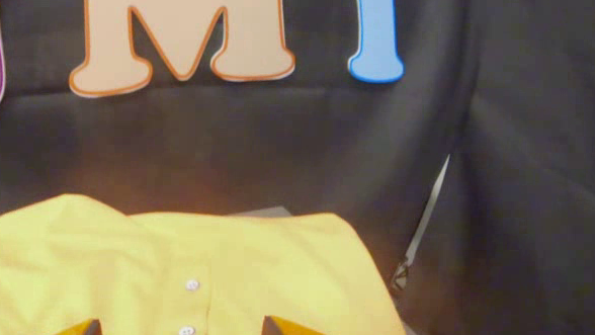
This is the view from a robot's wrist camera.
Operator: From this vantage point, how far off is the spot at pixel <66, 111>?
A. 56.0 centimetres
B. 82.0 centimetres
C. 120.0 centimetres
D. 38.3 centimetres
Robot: D
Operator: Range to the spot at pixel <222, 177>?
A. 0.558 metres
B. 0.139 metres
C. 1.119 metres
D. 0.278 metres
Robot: A
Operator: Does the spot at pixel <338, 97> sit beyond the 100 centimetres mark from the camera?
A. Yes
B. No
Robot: B
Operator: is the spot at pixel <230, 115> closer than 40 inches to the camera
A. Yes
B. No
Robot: A
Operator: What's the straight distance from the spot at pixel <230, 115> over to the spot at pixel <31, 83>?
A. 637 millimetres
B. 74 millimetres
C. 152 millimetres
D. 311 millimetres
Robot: D
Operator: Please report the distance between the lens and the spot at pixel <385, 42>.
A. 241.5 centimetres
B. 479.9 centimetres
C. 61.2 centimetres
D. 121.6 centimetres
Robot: C
